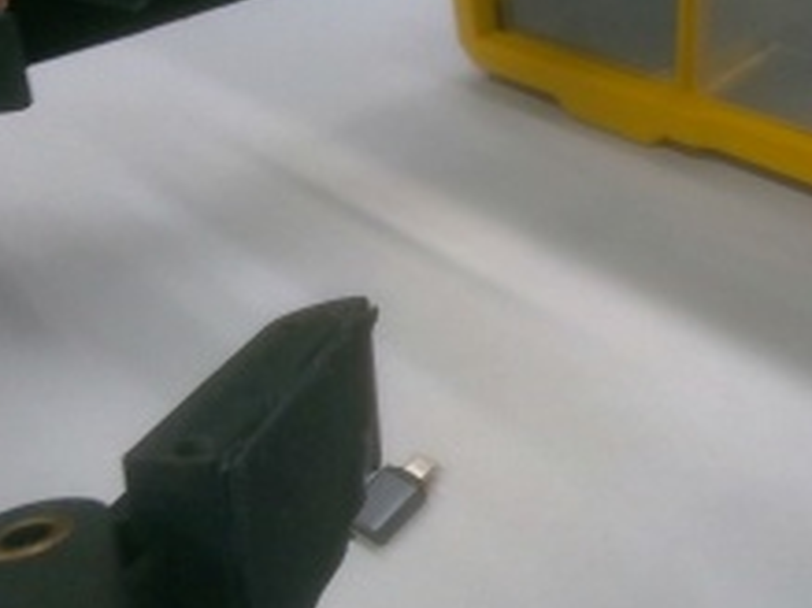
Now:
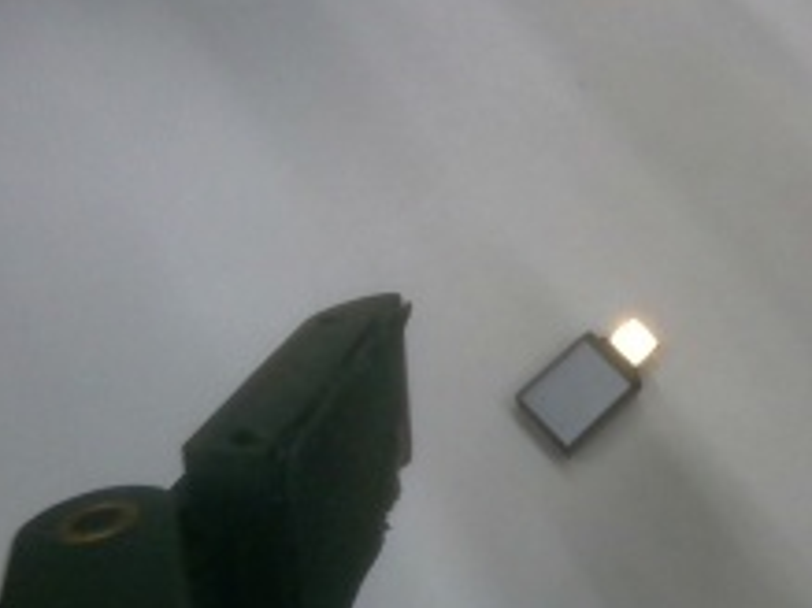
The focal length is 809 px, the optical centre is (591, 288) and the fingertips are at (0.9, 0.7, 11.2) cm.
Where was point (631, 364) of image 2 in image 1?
[416, 477]
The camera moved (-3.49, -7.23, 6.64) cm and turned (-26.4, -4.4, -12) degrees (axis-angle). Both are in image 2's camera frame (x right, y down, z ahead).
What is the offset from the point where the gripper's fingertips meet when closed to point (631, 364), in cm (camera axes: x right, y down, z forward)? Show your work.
In image 1: (416, 477)
Lens distortion: small
With the camera's turn undone = (416, 477) rotated by (26.4, 4.4, 12) degrees = (484, 66)
Disparity in y = 66 - 364 = -298 px
Pixels from centre = 66 - 288 = -222 px
Depth = (focal length * move down - pixels from centre * move ahead) / disparity = (809 * (-7.23) - (-222) * 6.64) / (-298) = (-5849.07 - (-1474.08)) / (-298) = -4374.99 / (-298) = 14.7 cm
Right of the camera = (x - centre x) * depth / focal length = (631 - 591) * 14.7 / 809 = 0.7 cm
Down from the camera = (y - centre y) * depth / focal length = (364 - 288) * 14.7 / 809 = 1.4 cm
Offset = (right, down, depth) - fingertips = (0.7, 1.4, 14.7) - (0.9, 0.7, 11.2) = (-0.2, 0.7, 3.5) cm
Between the fingers? no
